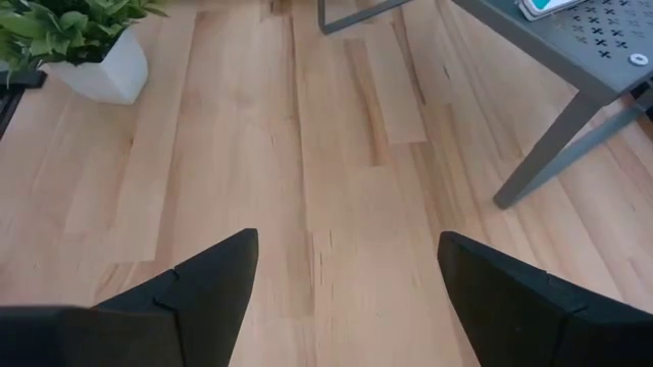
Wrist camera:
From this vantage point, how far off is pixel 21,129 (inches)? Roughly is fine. 15
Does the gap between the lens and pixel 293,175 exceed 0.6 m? no
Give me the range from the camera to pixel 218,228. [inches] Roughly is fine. 12
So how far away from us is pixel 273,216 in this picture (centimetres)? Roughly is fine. 31
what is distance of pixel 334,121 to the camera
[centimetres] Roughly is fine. 37
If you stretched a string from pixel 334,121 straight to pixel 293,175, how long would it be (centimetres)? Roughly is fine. 8
